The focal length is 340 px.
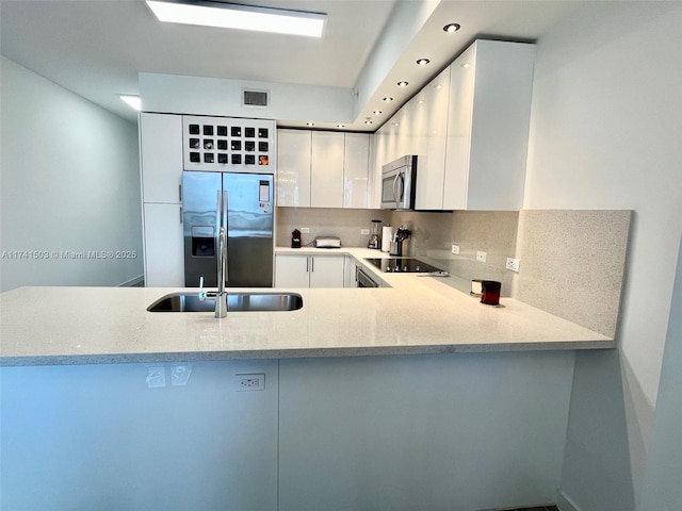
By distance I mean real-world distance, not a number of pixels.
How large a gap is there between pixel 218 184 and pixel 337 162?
1.38 meters

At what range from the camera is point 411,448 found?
4.72 feet

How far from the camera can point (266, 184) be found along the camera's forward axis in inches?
140

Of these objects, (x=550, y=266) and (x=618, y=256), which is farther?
(x=550, y=266)

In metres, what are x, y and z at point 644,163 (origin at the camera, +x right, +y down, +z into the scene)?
(1.09, -0.33, 1.23)

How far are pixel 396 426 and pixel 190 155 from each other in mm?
3216

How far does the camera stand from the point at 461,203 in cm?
186

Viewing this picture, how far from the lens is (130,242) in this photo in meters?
5.70

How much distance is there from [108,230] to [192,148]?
2.55 m

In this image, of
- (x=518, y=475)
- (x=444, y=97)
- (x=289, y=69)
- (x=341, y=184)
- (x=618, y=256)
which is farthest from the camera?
(x=341, y=184)

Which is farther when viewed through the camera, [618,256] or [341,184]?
[341,184]

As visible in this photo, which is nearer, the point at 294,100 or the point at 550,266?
the point at 550,266

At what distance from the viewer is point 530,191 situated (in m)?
1.83

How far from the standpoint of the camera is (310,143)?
3.96 m

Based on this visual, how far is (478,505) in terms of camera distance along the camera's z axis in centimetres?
153

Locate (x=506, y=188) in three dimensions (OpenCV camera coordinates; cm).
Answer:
(90, -36, 185)

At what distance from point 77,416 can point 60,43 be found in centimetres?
307

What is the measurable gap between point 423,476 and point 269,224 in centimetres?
269

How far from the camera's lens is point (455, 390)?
4.72 ft

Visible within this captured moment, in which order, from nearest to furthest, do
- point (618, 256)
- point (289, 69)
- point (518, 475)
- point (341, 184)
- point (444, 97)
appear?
point (618, 256) < point (518, 475) < point (444, 97) < point (289, 69) < point (341, 184)

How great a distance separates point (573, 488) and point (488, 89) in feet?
6.33

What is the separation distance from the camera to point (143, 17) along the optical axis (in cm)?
234

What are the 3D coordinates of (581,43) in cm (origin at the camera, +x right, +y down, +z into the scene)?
(107, -95, 152)
